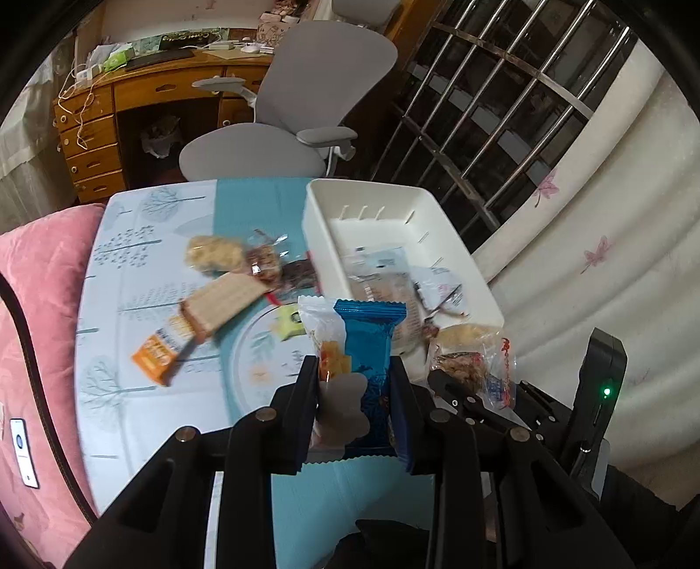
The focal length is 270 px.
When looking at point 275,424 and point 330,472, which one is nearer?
point 275,424

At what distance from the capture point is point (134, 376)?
0.808 feet

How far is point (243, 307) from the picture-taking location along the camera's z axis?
0.329 m

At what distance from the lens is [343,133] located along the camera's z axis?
2.134 ft

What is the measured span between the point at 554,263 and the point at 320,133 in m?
0.596

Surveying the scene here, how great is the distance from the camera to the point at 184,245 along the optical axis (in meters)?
0.356

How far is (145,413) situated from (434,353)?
333mm

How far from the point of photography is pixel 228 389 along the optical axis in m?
0.287

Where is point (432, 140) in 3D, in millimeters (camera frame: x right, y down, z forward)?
(264, -490, 713)

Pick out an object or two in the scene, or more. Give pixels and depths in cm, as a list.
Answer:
- blue wrapper (367, 350): 10.7 cm
- orange bar (159, 350): 25.8 cm
- grey chair (285, 122): 87.8 cm

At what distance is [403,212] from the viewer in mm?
522

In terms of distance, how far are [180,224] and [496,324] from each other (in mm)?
535

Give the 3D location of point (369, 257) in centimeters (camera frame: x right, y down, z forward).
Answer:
(3.0, -5.7, 38.7)

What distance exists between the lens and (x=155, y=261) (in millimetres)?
326

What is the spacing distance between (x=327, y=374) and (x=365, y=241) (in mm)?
397

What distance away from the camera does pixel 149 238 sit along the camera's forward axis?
1.112 ft

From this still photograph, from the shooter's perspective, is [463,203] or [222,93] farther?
[222,93]

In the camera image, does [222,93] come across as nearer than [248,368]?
No
